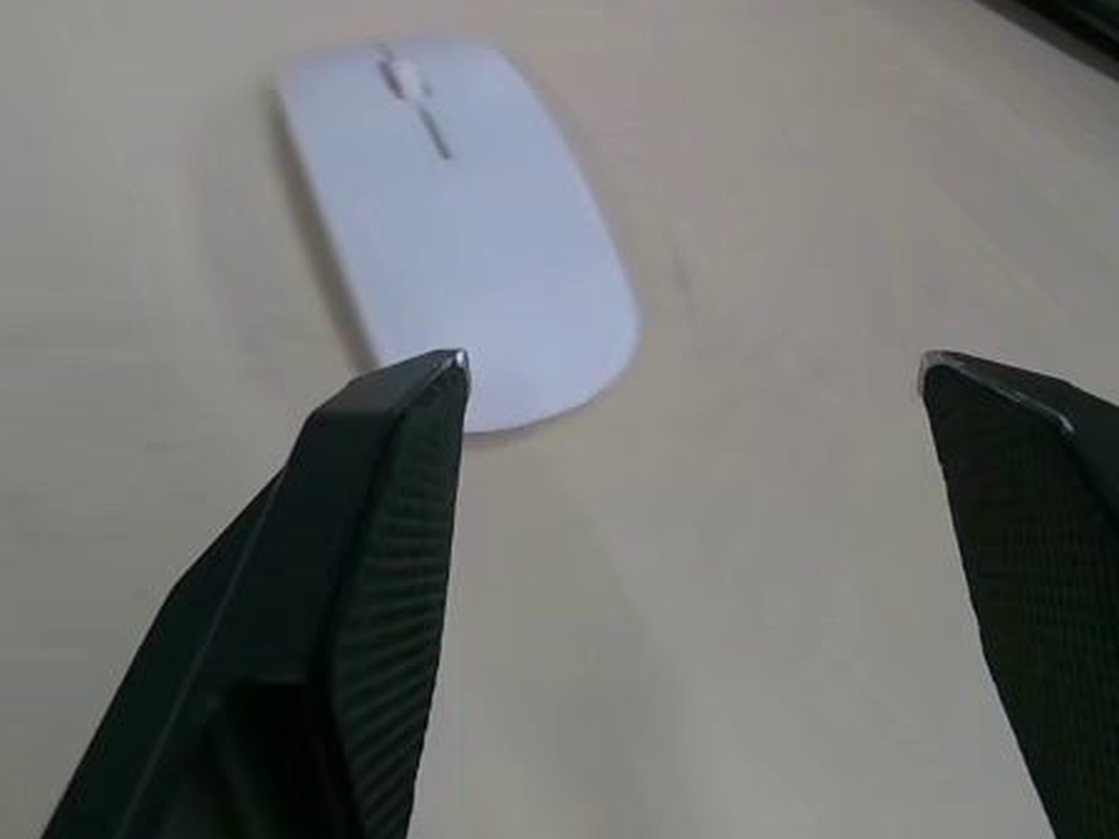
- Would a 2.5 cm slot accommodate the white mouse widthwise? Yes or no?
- No.
